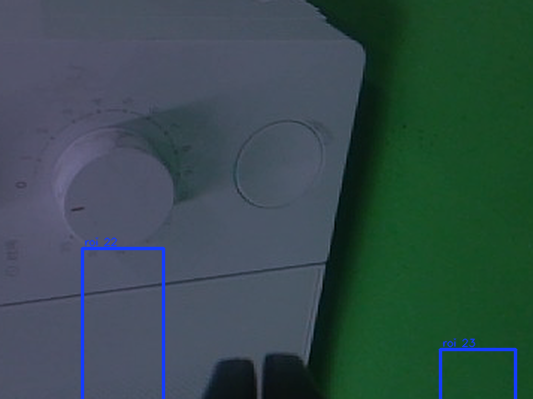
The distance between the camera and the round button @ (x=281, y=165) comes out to 26.8 cm.
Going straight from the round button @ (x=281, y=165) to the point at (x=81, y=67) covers 7.9 cm.
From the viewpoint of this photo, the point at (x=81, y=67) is 22.6 cm away.
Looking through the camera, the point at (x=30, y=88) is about 22.3 cm away.
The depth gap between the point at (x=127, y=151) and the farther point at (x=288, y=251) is 6.2 cm.
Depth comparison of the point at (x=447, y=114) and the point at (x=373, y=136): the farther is the point at (x=373, y=136).
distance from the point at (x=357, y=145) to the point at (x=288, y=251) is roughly 5.3 cm
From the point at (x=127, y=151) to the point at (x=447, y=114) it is 10.7 cm.
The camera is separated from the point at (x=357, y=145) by 30.4 cm.
